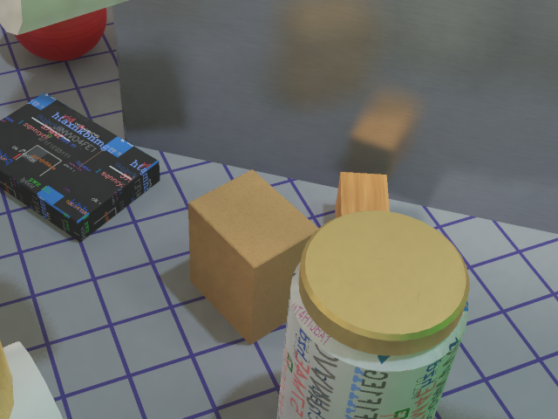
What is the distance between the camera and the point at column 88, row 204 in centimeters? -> Looks like 58.2 cm.
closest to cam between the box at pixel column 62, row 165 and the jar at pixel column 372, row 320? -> The jar sits closer.
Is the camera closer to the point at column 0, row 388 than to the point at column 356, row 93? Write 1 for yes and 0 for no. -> 1
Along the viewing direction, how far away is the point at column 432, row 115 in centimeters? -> Approximately 57.1 cm.
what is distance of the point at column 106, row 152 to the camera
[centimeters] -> I'd say 61.9 cm.
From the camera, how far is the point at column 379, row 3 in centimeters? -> Maybe 52.2 cm.
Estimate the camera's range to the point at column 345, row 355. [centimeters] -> Roughly 37.6 cm.
